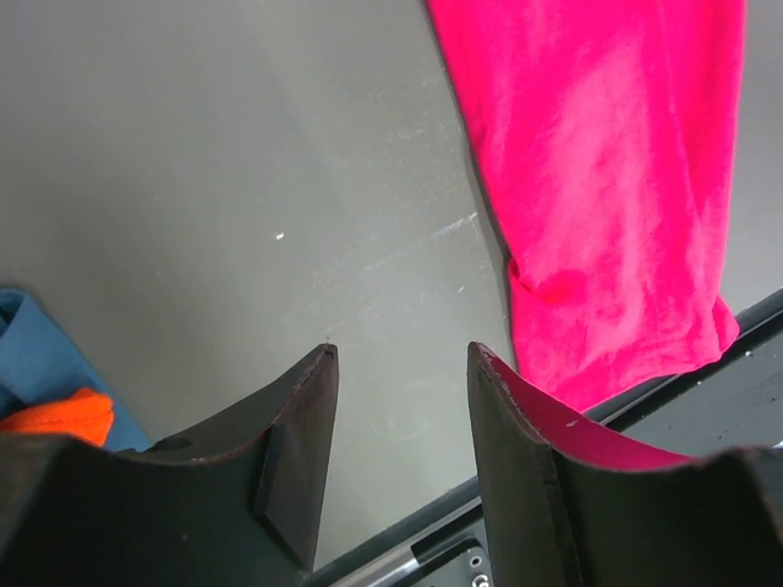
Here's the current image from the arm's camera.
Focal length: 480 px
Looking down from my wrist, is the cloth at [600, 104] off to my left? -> No.
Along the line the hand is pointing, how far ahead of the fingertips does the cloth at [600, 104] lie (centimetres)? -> Roughly 19.5 centimetres.
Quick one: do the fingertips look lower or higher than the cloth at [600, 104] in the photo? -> Lower.
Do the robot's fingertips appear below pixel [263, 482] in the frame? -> No.
